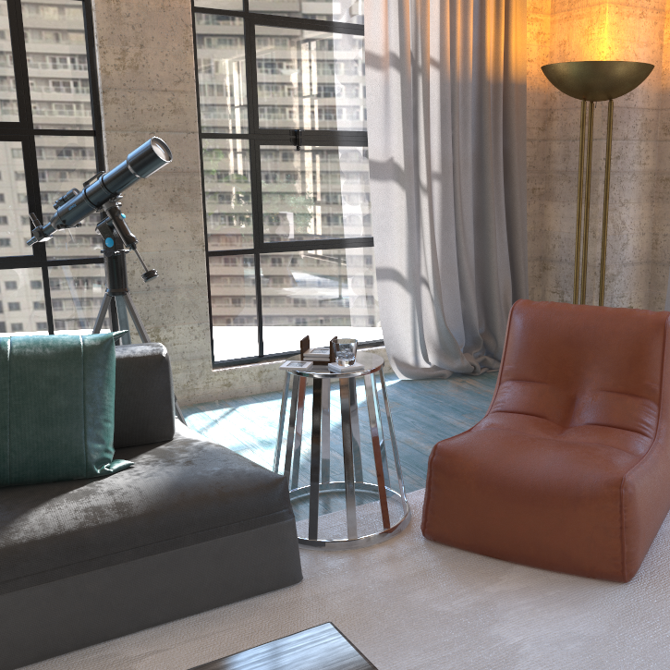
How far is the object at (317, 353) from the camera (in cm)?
290.2
